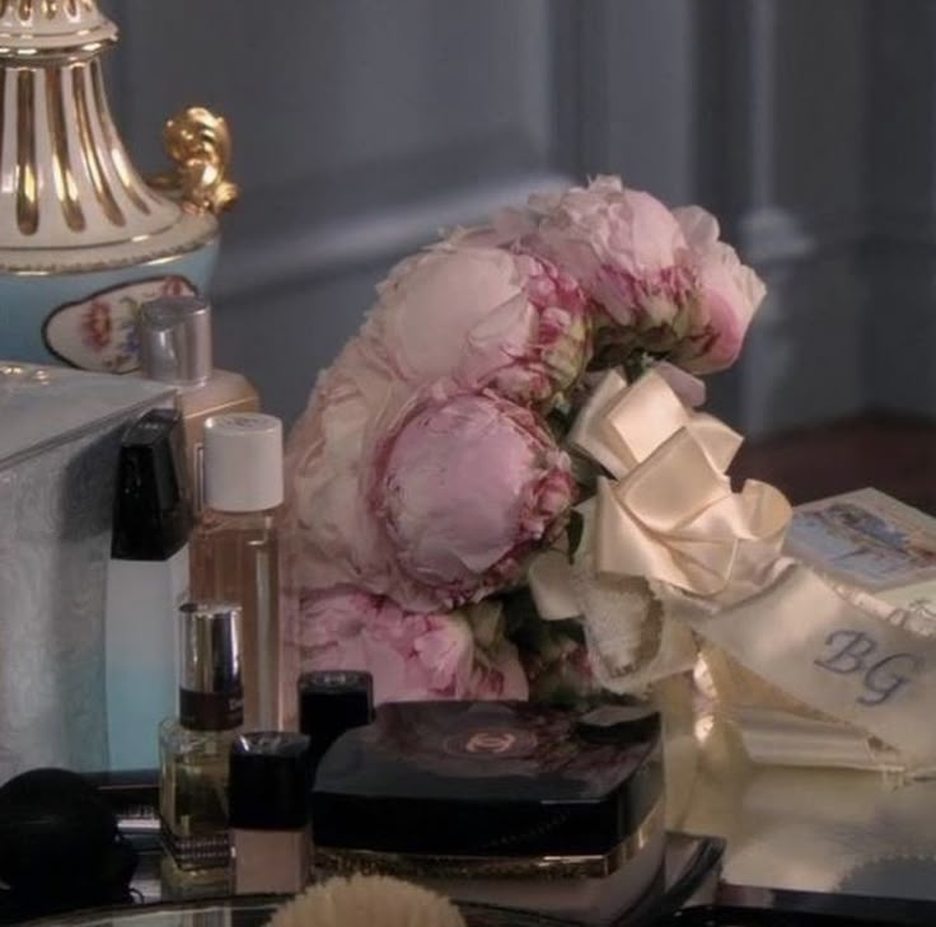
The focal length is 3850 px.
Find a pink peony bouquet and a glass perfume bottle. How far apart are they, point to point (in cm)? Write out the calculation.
Pink peony bouquet: pixel (506, 448), depth ≈ 150.2 cm
Glass perfume bottle: pixel (244, 548), depth ≈ 149.7 cm
Offset across the image ≈ 10.9 cm
Depth offset = 150.2 - 149.7 = 0.5 cm
Total distance = √(offset across the image² + depth offset²) = √(10.9² + 0.5²) = 10.9 cm
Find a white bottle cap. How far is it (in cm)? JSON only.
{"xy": [243, 462], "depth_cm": 146.3}
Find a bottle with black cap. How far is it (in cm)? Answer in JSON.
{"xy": [145, 586], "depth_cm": 148.1}
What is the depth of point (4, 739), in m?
1.439
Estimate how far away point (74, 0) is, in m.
1.720
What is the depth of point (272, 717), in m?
1.509
